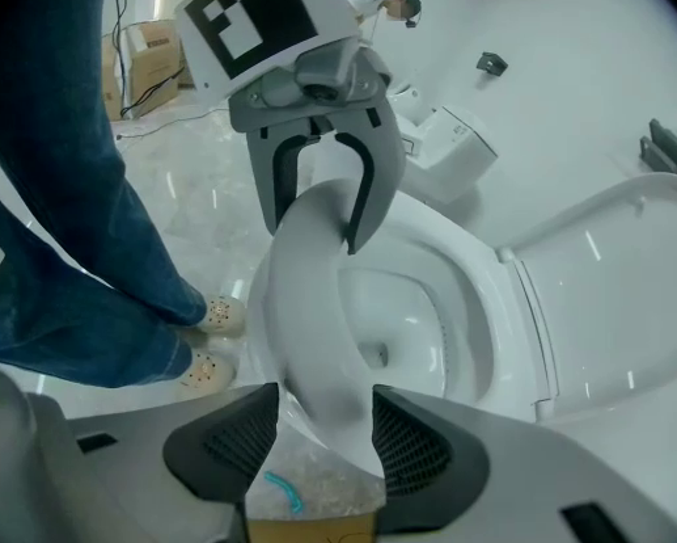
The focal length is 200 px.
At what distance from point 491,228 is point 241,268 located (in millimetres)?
987

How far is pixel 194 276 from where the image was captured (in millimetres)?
520

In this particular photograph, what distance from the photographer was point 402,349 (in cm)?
44.6

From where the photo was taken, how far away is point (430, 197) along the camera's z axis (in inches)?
31.22

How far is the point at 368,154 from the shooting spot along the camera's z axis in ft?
0.371

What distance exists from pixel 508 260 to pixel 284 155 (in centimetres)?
49.7

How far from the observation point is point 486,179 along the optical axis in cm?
78.6

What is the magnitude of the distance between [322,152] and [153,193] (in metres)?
0.737

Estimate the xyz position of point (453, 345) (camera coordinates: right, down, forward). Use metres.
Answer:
(0.246, 0.153, 0.371)

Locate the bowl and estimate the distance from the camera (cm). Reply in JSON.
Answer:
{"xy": [411, 314], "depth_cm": 42.8}

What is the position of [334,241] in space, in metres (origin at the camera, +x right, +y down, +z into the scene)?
(-0.003, -0.023, 0.151)

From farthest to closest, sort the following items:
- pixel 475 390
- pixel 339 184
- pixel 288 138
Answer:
1. pixel 475 390
2. pixel 339 184
3. pixel 288 138

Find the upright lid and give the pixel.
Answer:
[640, 299]

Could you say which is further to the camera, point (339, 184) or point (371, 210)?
point (339, 184)

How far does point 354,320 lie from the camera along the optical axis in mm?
423

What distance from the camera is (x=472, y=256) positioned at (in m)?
0.337

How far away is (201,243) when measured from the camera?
580mm

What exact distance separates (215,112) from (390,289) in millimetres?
1629

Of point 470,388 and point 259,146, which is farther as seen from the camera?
point 470,388
